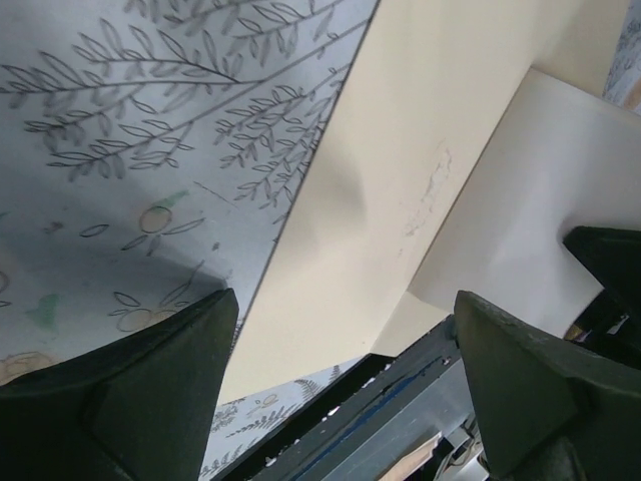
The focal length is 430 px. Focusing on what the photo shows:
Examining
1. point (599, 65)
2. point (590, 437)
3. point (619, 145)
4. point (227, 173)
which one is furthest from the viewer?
point (599, 65)

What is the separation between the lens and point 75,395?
65 mm

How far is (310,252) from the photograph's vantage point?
0.545 feet

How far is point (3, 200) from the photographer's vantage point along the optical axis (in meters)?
0.092

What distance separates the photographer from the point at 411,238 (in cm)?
21.0

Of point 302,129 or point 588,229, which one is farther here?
point 588,229

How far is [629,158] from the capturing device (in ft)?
0.597

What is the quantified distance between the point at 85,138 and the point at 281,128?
4.9cm

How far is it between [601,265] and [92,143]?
0.218 meters

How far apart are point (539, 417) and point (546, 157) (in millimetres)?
150

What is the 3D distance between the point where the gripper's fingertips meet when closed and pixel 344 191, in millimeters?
38

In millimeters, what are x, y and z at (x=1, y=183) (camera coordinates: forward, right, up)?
(89, -64, 11)

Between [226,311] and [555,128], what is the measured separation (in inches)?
6.35

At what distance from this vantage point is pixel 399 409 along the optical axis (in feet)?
1.289

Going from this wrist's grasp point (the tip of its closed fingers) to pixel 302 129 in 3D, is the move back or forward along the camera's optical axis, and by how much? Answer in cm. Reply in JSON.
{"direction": "back", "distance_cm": 2.2}

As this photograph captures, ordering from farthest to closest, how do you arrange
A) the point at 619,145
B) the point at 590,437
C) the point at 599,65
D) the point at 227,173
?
1. the point at 599,65
2. the point at 619,145
3. the point at 227,173
4. the point at 590,437

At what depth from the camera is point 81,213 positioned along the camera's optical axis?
0.103 meters

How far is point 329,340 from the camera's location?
0.221 m

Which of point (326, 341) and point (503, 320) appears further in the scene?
point (326, 341)

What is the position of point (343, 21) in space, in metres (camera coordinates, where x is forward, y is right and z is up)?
(0.113, 0.006, 0.058)

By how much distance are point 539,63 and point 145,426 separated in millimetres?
198

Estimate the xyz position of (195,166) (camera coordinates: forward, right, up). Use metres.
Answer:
(0.114, -0.032, 0.019)

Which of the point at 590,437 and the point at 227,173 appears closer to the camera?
the point at 590,437

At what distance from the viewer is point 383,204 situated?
176 millimetres

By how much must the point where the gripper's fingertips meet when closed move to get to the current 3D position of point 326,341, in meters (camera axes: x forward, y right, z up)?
(0.072, -0.004, -0.031)

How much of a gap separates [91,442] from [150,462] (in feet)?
0.077

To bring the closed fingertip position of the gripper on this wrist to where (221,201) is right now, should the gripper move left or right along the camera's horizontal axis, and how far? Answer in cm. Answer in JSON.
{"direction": "left", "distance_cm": 3.5}
